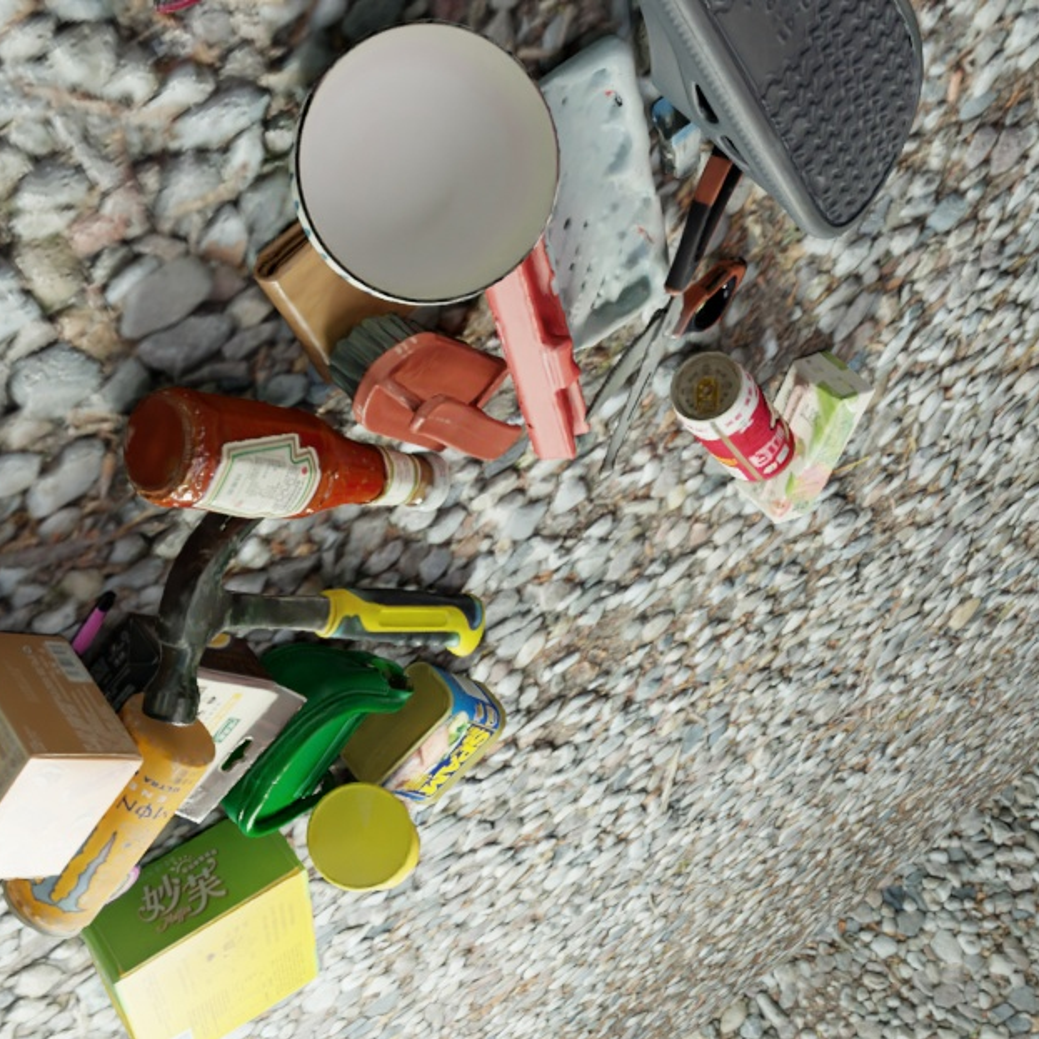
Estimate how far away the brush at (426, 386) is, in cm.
79.2
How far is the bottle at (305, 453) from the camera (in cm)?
79.8
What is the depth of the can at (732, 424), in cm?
105.0
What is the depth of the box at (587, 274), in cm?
80.4
